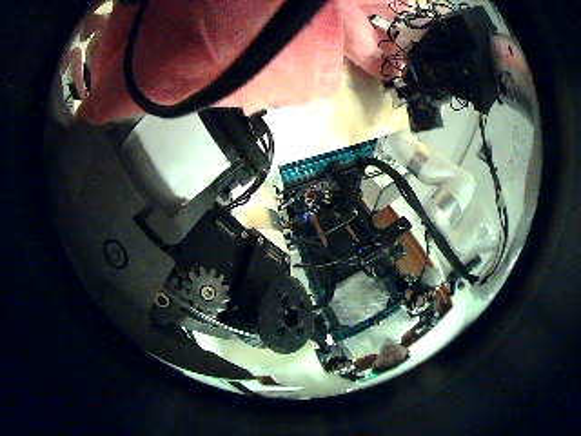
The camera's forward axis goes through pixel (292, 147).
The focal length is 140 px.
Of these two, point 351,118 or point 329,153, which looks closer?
point 351,118

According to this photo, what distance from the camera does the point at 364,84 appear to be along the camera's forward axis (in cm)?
23.9

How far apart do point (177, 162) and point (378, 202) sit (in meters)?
1.380

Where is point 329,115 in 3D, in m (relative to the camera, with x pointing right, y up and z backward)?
(0.070, 0.061, -0.255)

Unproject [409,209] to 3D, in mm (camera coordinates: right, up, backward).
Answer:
(1275, -685, -1116)

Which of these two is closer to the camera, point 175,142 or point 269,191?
point 175,142

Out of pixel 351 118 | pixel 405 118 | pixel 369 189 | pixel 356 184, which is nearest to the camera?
pixel 351 118

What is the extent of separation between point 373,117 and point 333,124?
0.110 metres

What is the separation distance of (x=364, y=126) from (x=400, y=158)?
17.4 centimetres

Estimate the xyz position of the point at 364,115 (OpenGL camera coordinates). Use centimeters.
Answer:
(15.7, 7.0, -27.8)

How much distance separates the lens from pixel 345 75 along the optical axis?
0.723 feet

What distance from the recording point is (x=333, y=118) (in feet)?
0.859

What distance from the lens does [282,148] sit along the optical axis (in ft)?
0.866

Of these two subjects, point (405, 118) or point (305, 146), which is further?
point (405, 118)

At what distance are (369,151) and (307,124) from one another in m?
0.277

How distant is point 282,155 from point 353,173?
29.8 centimetres

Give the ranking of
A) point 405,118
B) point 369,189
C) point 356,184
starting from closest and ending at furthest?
point 405,118
point 356,184
point 369,189

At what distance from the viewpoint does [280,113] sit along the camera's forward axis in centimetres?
22.7

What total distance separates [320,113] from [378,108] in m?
0.153

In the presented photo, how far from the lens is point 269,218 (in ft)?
0.725

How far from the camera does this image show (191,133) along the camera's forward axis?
0.196m

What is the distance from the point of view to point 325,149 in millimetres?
298

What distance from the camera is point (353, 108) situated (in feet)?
0.856
